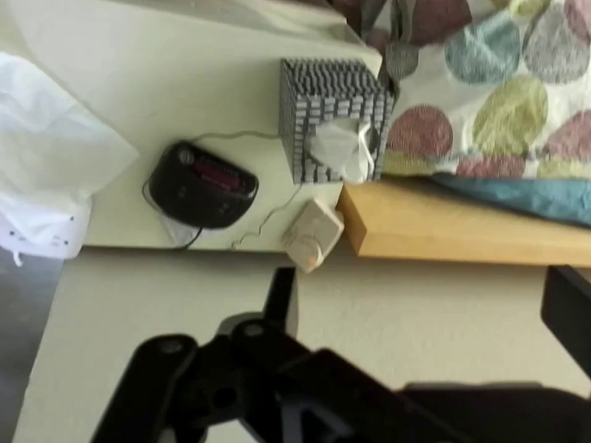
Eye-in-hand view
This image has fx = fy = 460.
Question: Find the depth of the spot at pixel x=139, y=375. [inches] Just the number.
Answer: 4.0

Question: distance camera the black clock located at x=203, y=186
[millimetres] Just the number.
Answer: 645

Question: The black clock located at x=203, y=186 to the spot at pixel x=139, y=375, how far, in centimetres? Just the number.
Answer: 55.8

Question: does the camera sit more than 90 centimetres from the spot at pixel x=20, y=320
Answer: Yes

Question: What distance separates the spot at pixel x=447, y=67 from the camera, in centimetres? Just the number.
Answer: 70.5

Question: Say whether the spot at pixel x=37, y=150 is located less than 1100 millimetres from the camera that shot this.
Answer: Yes

